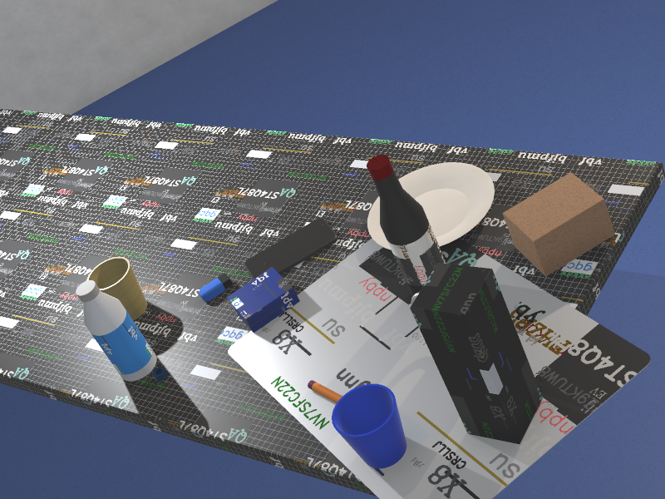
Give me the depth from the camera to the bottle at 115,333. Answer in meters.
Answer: 1.72
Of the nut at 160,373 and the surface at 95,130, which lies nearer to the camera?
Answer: nut at 160,373
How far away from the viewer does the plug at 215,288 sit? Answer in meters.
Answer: 1.84
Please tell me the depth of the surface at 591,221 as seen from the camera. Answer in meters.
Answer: 1.61
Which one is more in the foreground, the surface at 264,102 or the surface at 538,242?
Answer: surface at 538,242
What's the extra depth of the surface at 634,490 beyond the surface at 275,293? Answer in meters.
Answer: 0.43
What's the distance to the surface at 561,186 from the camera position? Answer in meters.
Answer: 1.64
